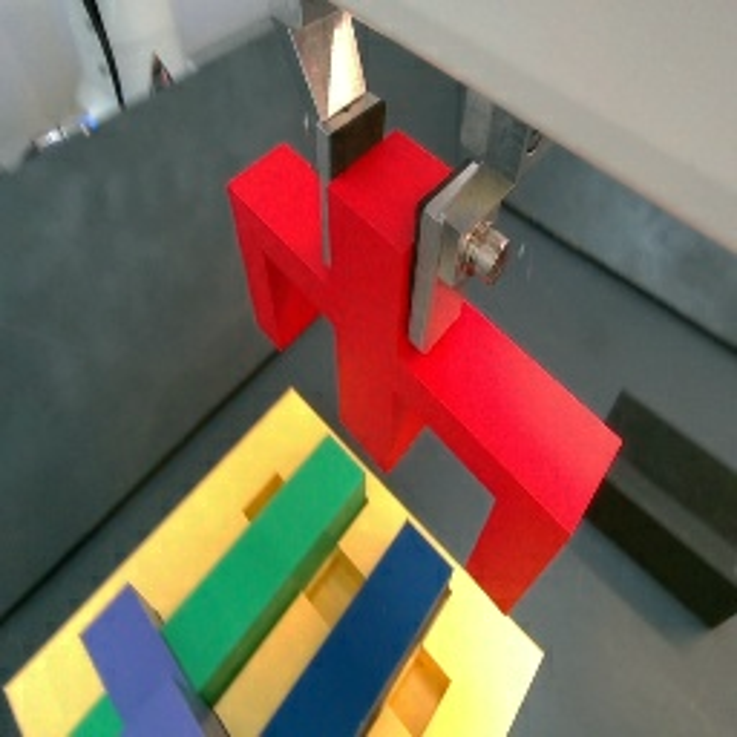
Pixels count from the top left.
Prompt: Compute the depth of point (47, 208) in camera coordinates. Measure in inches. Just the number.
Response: 13.5

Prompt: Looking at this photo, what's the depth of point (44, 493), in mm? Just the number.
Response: 343

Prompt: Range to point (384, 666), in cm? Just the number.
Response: 24.4

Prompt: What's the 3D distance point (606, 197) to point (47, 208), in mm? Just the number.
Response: 552

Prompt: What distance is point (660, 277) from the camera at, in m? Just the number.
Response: 0.486

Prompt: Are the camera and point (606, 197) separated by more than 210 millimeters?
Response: Yes

